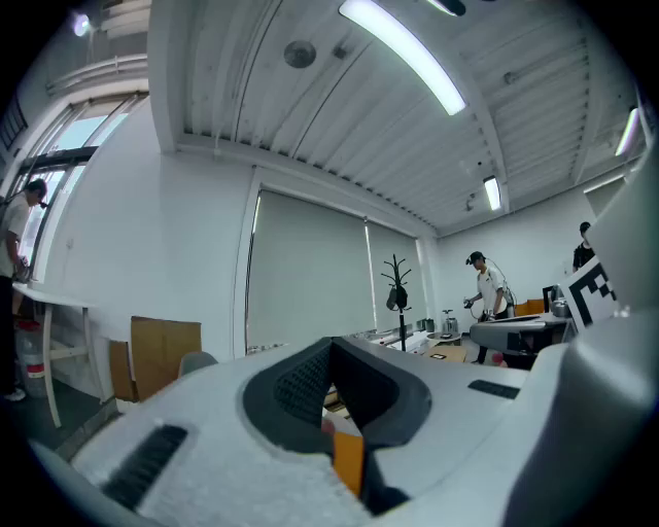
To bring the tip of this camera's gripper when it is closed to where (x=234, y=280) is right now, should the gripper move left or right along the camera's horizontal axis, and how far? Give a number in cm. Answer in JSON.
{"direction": "left", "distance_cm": 80.5}

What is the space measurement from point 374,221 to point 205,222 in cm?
243.7

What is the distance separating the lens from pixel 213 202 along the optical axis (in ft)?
4.005

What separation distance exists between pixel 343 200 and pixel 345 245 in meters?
0.684

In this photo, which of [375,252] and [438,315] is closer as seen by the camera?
[375,252]

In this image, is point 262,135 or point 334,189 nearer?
point 262,135

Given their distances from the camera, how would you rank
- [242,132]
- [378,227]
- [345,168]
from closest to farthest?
[242,132] < [345,168] < [378,227]

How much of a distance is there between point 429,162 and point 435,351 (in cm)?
247.3

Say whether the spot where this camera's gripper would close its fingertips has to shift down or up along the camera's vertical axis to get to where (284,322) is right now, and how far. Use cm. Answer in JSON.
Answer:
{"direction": "down", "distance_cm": 55.8}

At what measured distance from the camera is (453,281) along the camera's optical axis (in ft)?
10.503

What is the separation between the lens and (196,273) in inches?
40.81

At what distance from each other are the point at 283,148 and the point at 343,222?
4.220 ft

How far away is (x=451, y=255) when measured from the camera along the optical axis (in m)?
3.346

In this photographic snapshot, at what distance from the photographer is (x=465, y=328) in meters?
2.735

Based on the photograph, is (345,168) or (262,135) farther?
(345,168)

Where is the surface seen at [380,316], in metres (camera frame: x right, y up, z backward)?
(0.794, -0.797, -2.191)

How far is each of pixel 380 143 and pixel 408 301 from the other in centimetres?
255.5

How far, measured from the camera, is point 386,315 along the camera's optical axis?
7.407ft

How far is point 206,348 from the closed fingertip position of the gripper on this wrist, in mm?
1415

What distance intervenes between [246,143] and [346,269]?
79.38 inches

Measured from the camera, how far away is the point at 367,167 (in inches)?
73.35

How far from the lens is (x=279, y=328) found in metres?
1.468

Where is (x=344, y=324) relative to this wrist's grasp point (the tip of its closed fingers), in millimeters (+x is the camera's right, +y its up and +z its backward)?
(201, -714, -1745)

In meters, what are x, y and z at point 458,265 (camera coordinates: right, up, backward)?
(3.268, -0.030, -3.175)

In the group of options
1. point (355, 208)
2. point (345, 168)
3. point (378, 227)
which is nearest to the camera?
point (345, 168)

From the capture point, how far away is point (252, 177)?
1.486 meters

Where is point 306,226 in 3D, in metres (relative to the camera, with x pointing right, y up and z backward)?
(-0.273, 0.469, -1.912)
